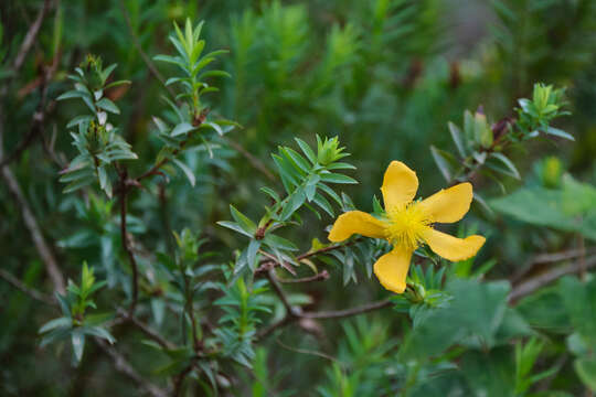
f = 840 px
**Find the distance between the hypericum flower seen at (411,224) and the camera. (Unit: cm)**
29.5 centimeters

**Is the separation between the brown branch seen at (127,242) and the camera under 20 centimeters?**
nope

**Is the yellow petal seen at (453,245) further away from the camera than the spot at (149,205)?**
nope

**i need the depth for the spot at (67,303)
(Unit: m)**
0.307 meters

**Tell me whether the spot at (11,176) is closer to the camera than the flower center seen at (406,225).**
nope

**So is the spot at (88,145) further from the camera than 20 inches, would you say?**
nope

